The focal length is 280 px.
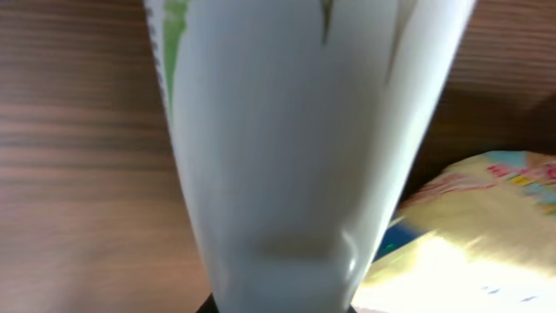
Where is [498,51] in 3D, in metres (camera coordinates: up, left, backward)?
(0.041, -0.088, -0.110)

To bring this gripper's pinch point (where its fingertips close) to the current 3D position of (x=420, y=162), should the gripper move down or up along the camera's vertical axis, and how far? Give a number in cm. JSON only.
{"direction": "up", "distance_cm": 3.1}

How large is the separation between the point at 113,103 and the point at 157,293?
0.134 meters

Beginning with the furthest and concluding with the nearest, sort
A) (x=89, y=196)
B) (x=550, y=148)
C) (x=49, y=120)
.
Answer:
(x=550, y=148)
(x=89, y=196)
(x=49, y=120)

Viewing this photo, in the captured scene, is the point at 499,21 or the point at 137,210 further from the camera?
the point at 137,210

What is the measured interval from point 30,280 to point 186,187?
4.46 inches

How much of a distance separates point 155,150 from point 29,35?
0.171ft

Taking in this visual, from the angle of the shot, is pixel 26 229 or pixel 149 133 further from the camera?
pixel 26 229

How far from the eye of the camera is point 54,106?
0.320ft

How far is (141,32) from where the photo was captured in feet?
0.287

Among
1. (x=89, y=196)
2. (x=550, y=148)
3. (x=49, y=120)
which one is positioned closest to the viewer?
(x=49, y=120)

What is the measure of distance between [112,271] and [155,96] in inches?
4.55

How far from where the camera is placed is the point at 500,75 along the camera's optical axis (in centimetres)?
11.7

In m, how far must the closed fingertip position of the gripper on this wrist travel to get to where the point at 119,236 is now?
0.092

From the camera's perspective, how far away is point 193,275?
0.565 feet

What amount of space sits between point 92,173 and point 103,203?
0.057ft

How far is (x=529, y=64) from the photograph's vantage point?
116 millimetres

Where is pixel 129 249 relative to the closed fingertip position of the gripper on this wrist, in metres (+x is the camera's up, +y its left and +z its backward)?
(-0.015, 0.078, -0.054)

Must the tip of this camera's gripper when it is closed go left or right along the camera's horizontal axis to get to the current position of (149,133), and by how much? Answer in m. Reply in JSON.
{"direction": "left", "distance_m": 0.049}

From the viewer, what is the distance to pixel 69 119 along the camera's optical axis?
101mm

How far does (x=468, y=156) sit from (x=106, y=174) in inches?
6.80

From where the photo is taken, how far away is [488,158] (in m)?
0.138

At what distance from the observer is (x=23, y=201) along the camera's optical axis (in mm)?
120

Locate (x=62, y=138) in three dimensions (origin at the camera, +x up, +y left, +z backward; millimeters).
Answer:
(6, 80, -105)

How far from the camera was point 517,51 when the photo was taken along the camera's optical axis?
11.2 cm

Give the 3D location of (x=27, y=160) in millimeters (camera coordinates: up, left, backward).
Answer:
(-2, 96, -108)
